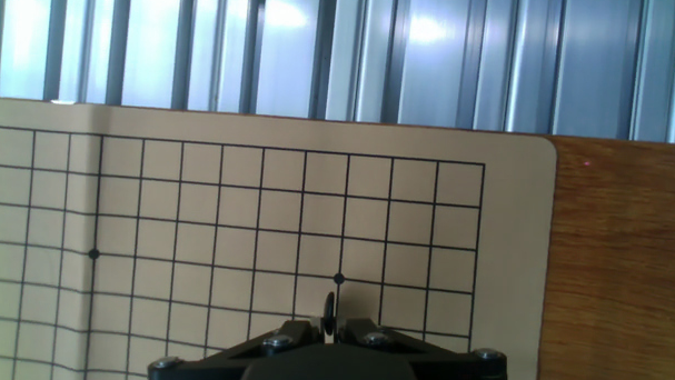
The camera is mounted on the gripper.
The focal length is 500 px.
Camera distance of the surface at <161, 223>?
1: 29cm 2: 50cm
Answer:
1
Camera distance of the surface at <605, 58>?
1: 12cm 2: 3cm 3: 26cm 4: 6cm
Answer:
3
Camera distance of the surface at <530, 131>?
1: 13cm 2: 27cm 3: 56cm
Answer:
2
